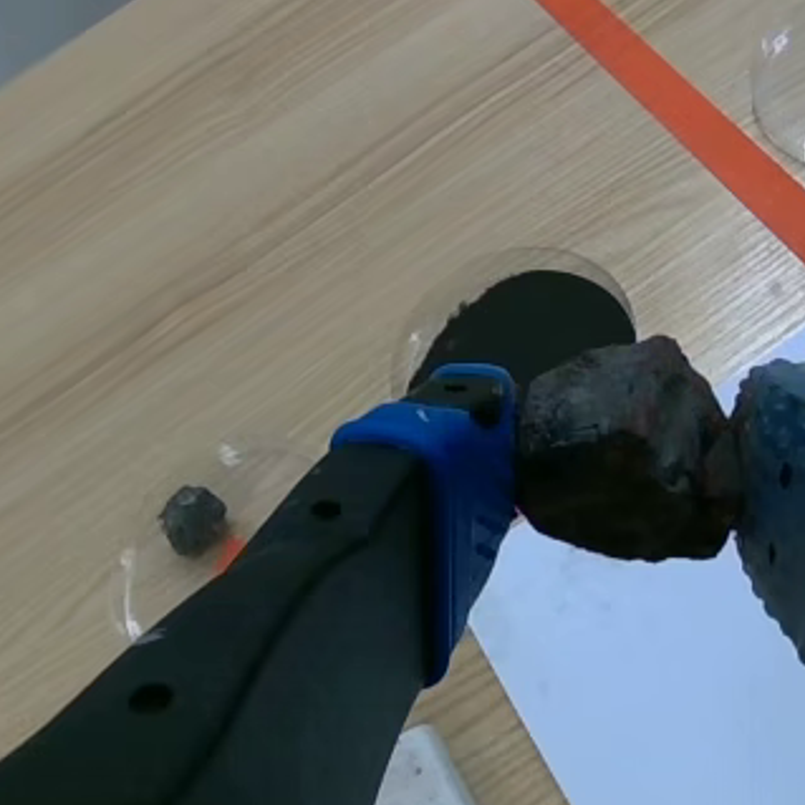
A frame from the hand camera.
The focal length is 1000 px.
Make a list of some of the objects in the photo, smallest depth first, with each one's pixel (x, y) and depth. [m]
- blue plastic object: [470, 465], 0.126 m
- clear petri dish: [147, 581], 0.353 m
- black powder: [526, 324], 0.355 m
- clear petri dish: [526, 311], 0.357 m

